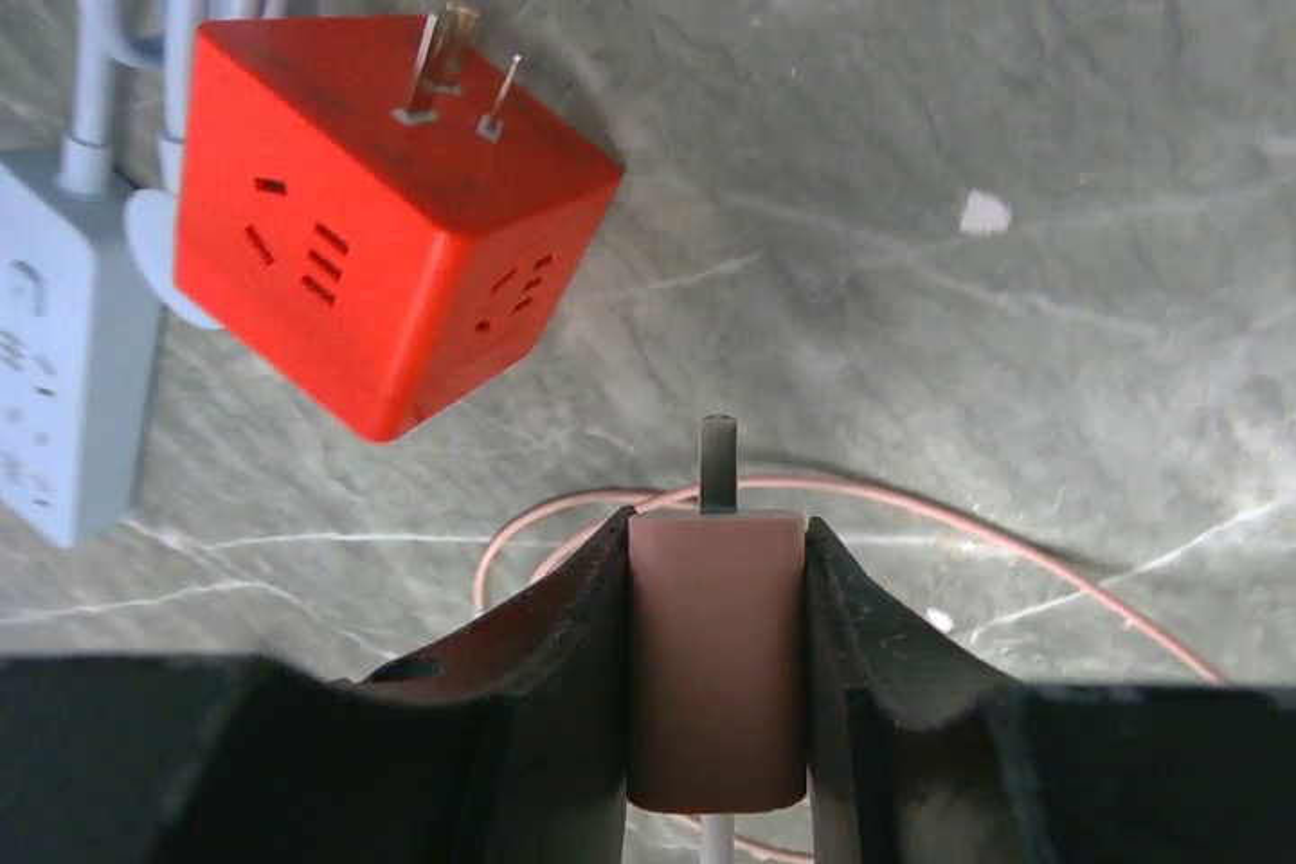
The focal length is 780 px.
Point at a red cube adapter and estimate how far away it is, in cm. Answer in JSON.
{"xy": [395, 197], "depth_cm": 13.0}
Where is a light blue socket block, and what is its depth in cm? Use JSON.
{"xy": [81, 306], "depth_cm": 23.4}
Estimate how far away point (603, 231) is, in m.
0.19
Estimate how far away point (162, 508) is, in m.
0.33
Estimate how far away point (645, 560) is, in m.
0.11
